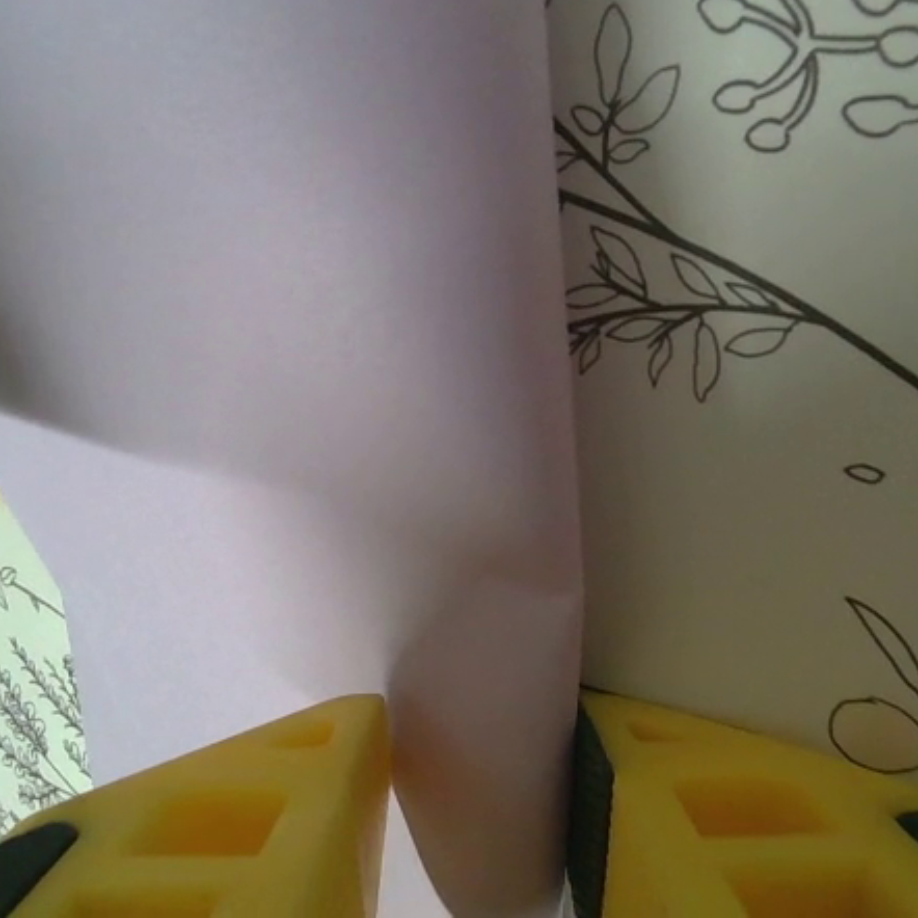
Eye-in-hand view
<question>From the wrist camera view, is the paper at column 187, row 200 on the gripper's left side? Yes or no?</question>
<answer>yes</answer>
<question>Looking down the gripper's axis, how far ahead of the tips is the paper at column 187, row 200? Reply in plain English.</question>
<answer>The remaining forward travel before the fingers are even with the paper at column 187, row 200 is 1.0 inches.</answer>
